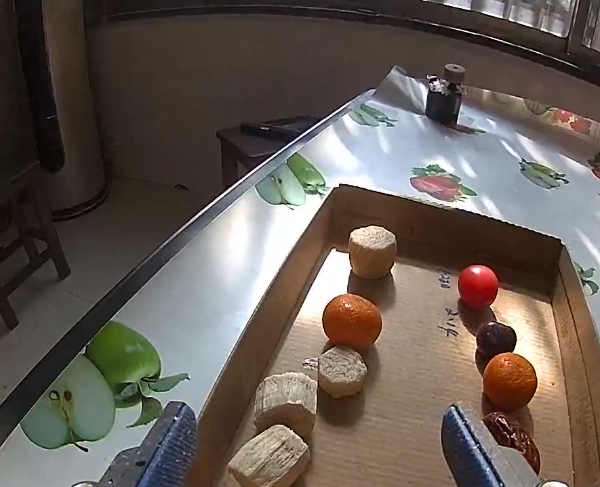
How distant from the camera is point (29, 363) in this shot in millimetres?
1051

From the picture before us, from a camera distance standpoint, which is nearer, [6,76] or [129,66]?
[6,76]

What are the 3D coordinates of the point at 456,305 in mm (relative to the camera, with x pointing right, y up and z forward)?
(110, -42, 276)

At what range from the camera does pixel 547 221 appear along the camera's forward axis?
39.4 cm

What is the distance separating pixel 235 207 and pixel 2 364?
3.950 feet

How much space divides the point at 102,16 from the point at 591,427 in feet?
6.71

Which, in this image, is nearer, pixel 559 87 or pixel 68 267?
pixel 559 87

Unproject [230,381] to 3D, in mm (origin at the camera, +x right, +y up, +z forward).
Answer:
(-34, -66, 192)

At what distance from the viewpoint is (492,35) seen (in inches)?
45.72

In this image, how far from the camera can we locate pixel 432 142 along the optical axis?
54.5 centimetres

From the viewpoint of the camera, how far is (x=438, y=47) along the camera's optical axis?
114.5 cm

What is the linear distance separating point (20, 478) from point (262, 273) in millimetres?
207

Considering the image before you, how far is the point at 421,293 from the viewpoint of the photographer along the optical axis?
285mm

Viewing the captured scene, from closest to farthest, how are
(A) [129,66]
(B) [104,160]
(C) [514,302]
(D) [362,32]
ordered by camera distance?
1. (C) [514,302]
2. (D) [362,32]
3. (A) [129,66]
4. (B) [104,160]

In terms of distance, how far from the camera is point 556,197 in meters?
0.45

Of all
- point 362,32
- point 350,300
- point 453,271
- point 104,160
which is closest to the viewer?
point 350,300

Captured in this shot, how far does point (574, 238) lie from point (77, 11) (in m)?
1.86

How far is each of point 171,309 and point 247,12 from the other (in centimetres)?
138.5

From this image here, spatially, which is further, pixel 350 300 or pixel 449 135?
pixel 449 135

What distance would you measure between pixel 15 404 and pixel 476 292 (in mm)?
299

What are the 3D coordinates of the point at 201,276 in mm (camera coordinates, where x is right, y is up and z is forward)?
(-66, -21, 272)

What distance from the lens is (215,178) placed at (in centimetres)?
175.5

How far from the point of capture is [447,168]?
0.48 metres
